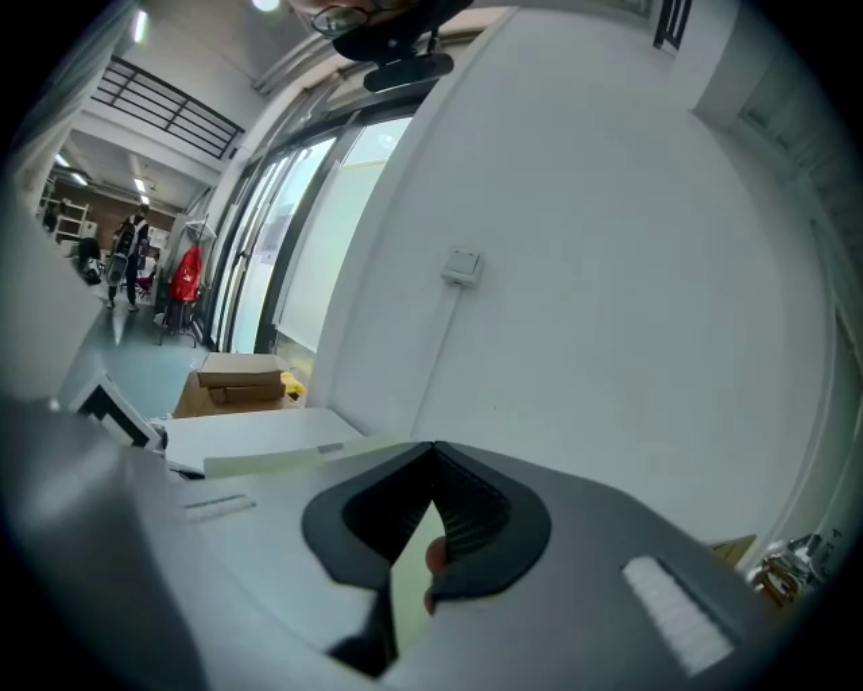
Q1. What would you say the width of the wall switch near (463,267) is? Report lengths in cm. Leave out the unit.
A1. 8.3

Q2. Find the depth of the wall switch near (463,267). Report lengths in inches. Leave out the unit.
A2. 17.9

